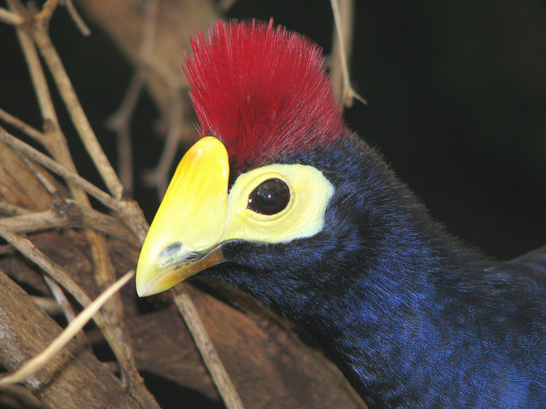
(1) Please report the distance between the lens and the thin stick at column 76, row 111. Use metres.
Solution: Roughly 0.266 m from the viewpoint.
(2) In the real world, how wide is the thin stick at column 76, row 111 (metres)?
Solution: Around 0.004 m, I'd say.
